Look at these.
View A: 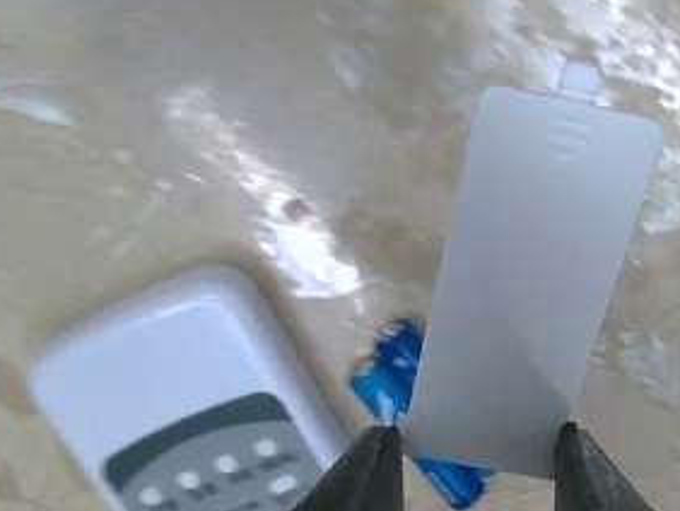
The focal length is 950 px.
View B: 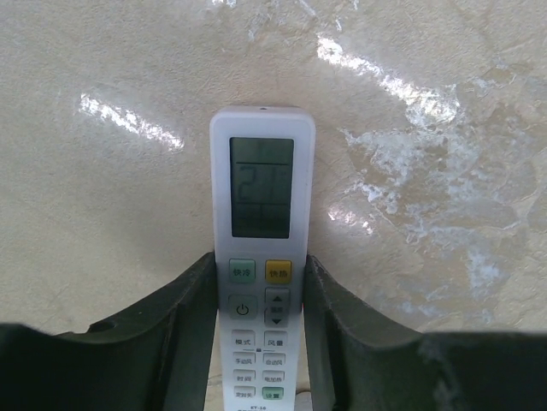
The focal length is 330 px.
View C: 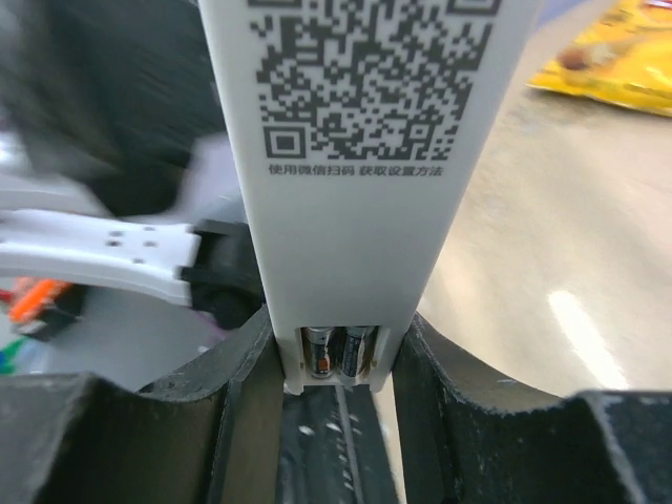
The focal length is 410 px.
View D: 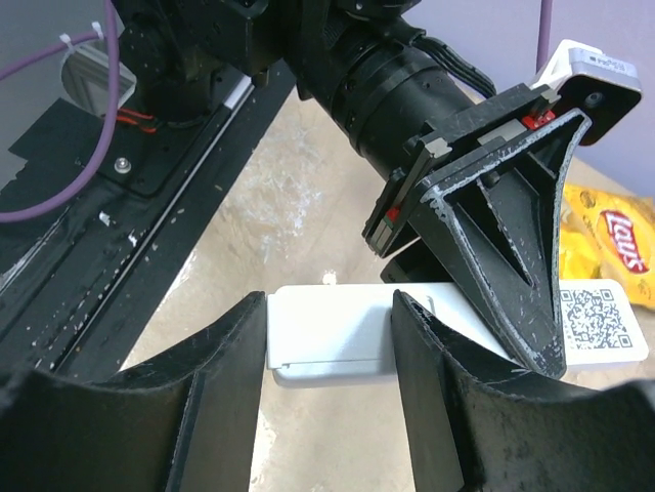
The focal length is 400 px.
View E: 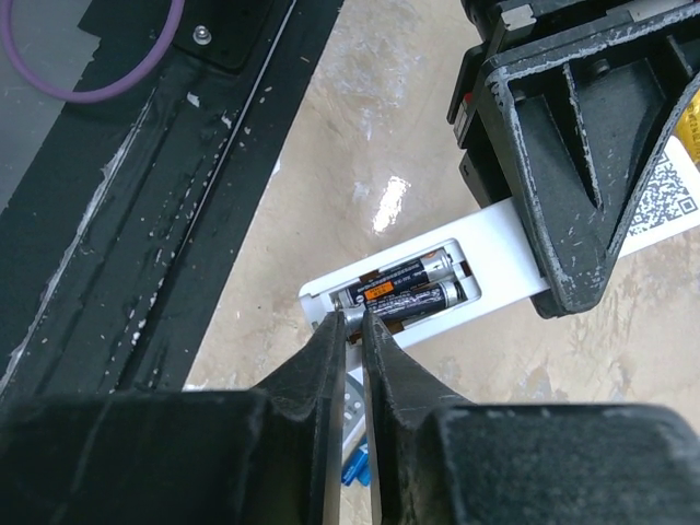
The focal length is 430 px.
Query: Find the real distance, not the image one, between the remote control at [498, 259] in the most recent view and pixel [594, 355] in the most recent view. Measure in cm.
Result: 29
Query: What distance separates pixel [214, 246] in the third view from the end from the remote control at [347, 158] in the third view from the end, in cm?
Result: 33
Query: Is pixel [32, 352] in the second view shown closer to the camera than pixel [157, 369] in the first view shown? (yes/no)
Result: Yes
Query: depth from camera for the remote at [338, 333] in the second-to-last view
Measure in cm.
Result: 14
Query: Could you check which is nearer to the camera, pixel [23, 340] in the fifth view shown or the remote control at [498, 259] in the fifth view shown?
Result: remote control at [498, 259] in the fifth view shown
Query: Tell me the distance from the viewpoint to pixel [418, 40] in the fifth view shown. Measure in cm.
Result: 38
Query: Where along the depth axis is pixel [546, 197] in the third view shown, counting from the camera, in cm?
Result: 40
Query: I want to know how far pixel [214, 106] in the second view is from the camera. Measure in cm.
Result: 12
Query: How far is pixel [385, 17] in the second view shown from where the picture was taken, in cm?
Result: 11
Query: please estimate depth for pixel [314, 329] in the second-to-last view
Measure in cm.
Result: 14
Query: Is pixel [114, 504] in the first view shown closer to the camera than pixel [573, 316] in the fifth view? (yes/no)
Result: Yes
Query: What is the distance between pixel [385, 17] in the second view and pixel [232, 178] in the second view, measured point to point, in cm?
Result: 8
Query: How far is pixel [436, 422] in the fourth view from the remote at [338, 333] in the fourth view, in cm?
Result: 6
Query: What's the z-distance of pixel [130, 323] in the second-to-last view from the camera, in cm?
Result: 32
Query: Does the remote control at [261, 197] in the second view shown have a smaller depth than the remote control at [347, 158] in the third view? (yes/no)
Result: No
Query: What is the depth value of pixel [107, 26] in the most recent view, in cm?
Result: 31
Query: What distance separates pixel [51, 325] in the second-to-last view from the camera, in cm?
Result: 30
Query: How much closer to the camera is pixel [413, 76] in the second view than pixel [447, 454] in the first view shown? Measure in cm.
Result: 3
